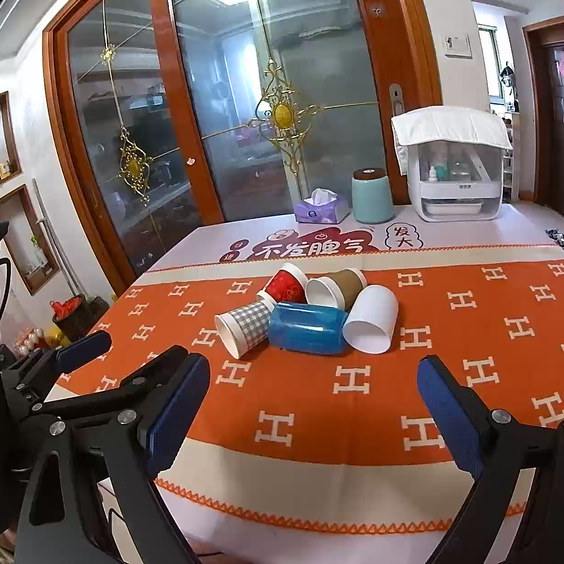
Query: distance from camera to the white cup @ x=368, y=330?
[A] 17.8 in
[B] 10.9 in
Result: [A] 17.8 in
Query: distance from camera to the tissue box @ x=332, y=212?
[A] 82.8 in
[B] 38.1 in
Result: [B] 38.1 in
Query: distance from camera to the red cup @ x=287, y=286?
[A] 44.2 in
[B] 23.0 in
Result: [B] 23.0 in
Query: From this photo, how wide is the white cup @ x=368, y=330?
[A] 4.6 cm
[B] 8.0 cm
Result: [B] 8.0 cm
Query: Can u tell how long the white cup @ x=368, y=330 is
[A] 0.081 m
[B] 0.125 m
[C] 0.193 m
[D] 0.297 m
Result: [B] 0.125 m
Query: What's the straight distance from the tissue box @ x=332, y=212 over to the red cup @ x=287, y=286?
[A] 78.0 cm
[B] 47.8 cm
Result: [B] 47.8 cm
